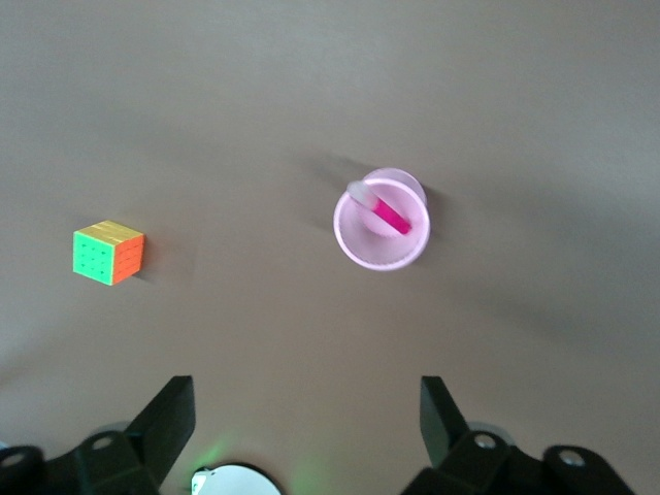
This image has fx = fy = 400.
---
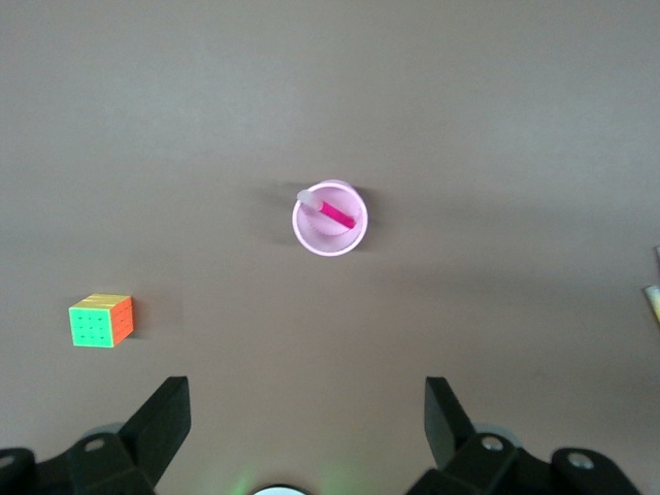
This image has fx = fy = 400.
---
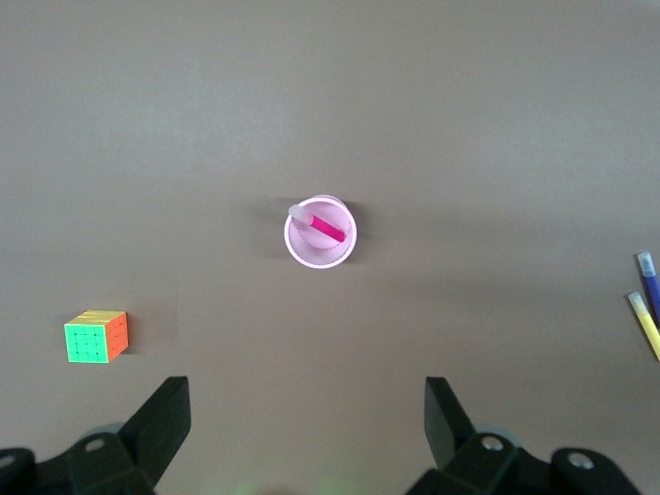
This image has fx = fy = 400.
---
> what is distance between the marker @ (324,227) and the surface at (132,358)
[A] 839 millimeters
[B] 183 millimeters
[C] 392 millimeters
C
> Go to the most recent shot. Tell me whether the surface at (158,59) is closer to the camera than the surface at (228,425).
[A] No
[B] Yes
B
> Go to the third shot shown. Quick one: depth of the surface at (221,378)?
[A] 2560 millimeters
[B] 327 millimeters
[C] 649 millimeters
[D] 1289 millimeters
C
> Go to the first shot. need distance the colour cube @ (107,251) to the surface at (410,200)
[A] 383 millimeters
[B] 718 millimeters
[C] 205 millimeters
A
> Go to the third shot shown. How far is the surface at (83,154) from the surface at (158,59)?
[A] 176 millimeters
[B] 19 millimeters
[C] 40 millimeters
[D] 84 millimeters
A
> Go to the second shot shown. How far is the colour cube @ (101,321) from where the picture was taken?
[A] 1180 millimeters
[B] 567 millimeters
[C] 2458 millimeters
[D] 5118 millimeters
B
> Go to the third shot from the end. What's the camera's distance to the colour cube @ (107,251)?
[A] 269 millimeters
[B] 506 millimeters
B
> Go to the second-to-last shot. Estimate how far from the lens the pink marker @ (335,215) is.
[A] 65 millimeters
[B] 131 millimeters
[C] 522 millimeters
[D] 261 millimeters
C
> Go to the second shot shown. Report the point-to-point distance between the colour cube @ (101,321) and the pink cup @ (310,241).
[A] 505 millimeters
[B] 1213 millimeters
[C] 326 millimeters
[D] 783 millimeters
C
